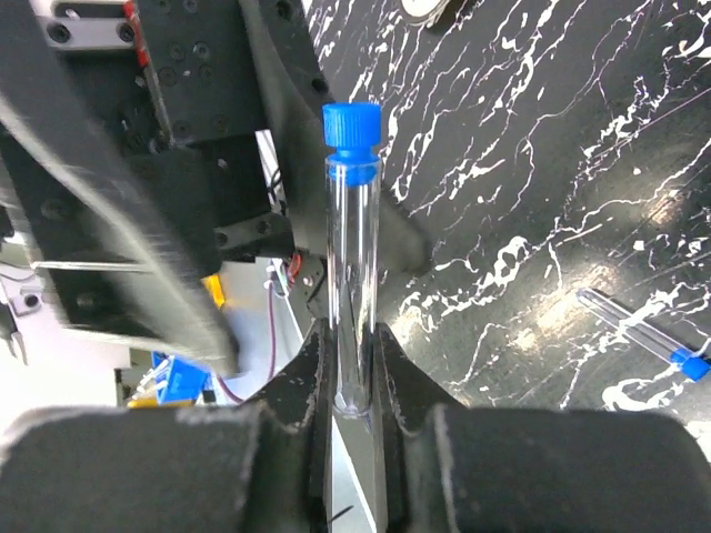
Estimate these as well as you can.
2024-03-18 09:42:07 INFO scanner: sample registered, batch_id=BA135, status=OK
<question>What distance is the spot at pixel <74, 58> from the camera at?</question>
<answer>From the look of it, the spot at pixel <74, 58> is 14.2cm from the camera.</answer>
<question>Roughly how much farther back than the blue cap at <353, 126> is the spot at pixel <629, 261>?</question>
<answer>In this image, the spot at pixel <629, 261> is behind the blue cap at <353, 126> by roughly 19.2cm.</answer>
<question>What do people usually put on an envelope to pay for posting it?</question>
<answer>A postage stamp</answer>
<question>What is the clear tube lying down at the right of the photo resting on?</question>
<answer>A dark surface with white veins</answer>
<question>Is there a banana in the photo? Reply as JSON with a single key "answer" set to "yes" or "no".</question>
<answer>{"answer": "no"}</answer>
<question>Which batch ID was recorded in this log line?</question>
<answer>BA135</answer>
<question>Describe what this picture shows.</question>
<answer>A dark gripper holds a clear tube with a blue top above a black, white-veined surface where a similar tube lies, with dark machinery at the left.</answer>
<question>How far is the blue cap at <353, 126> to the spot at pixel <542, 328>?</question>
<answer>Taking depth into account, the blue cap at <353, 126> and the spot at pixel <542, 328> are 28.7cm apart.</answer>
